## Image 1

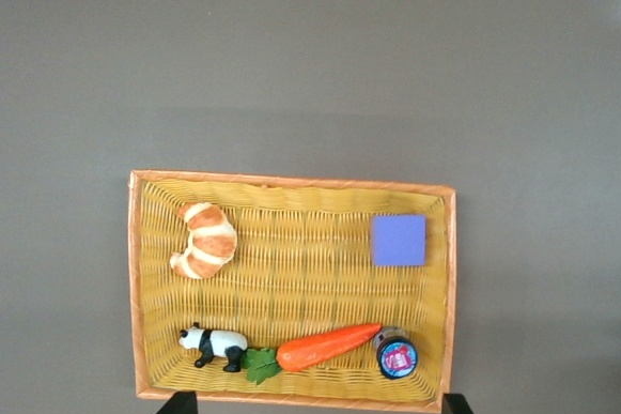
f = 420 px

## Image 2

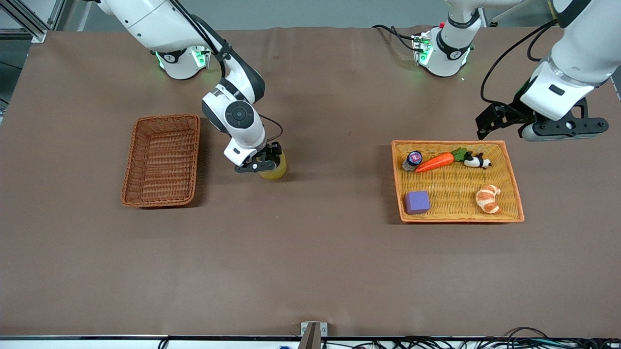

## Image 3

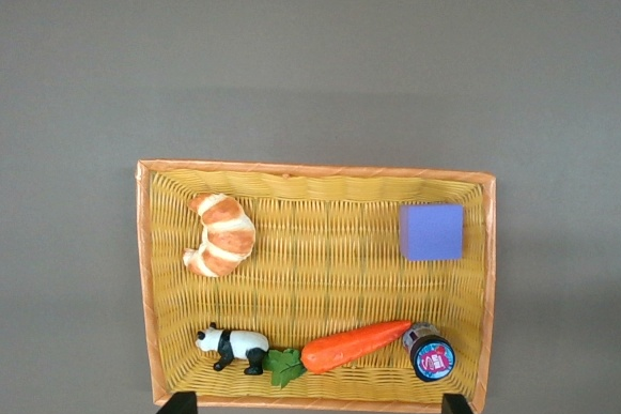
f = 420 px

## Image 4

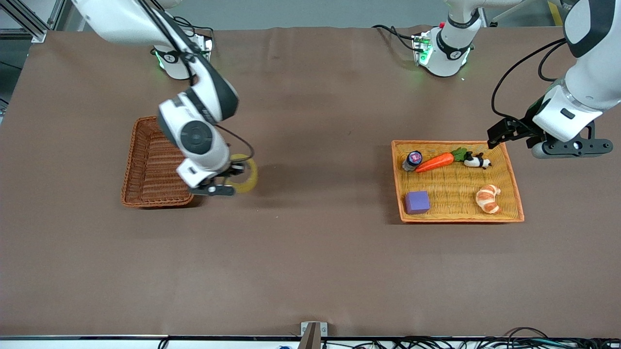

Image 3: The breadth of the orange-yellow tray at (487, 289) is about 0.279 m.
